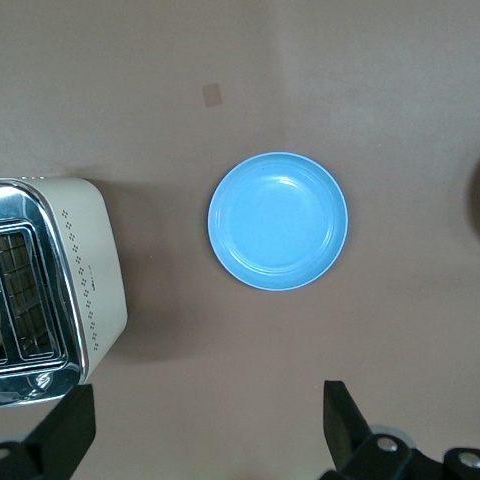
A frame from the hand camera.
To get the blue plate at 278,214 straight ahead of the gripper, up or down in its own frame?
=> up
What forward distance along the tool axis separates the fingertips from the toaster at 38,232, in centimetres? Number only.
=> 23.5
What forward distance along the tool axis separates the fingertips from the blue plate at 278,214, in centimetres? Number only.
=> 40.9
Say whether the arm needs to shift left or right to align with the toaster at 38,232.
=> left
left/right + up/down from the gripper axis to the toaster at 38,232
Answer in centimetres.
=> left by 19.2 / up by 5.4
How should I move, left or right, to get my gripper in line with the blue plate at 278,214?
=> right
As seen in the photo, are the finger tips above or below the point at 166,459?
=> above
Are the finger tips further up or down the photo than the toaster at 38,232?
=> down
